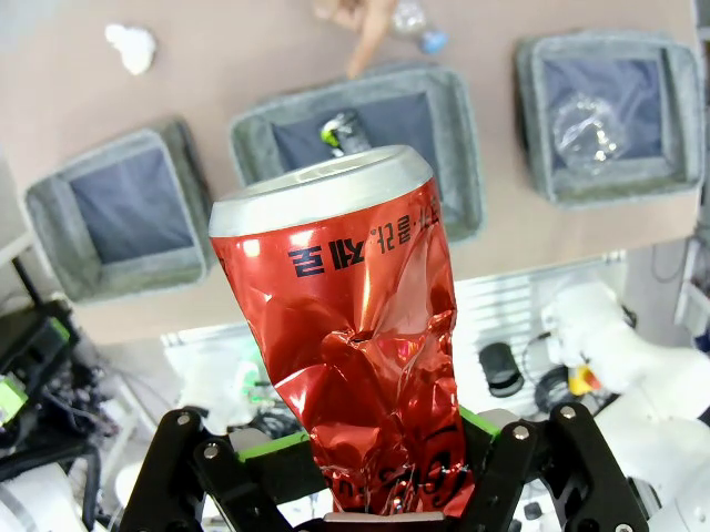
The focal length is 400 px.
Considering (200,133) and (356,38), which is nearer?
(356,38)

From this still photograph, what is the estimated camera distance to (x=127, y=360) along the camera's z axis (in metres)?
1.910

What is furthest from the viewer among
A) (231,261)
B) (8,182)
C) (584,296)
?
(8,182)

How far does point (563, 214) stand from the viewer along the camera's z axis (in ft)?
1.846

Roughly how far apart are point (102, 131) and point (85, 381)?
2.128m

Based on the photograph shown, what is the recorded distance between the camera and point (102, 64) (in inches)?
18.16

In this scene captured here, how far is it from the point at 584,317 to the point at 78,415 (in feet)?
9.312

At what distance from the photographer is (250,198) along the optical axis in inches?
3.37

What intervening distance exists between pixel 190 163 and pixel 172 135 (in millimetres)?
53

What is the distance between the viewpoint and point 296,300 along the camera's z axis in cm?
8.9

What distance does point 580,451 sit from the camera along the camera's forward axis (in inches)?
3.41

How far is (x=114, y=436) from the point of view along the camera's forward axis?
224.0 centimetres

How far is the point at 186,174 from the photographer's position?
499mm

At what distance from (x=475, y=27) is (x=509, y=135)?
0.157 metres

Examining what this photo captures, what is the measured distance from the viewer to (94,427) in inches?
87.95

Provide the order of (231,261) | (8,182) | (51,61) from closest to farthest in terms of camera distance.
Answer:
(231,261)
(51,61)
(8,182)

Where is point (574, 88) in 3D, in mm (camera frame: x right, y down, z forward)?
(306, -260, 464)

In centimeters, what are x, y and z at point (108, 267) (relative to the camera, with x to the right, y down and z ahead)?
(-42.7, -1.4, 62.3)

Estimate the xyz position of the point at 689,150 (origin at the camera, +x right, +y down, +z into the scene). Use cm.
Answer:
(50.2, -18.7, 43.5)

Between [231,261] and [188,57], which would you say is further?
[188,57]

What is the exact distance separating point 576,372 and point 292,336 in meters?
0.931

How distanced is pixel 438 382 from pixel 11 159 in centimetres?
79.7

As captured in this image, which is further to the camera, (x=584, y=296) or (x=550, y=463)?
(x=584, y=296)
